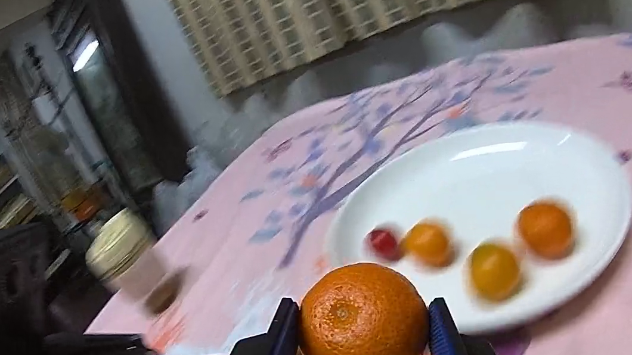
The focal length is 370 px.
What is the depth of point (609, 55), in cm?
45.7
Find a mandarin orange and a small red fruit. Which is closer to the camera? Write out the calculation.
Mandarin orange: pixel (363, 326), depth ≈ 10.5 cm
Small red fruit: pixel (383, 243), depth ≈ 29.5 cm
Comparison: 10.5 < 29.5
Closer to the camera: mandarin orange
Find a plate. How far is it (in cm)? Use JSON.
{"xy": [511, 161], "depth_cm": 34.4}
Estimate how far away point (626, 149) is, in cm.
28.7
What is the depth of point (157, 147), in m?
1.492
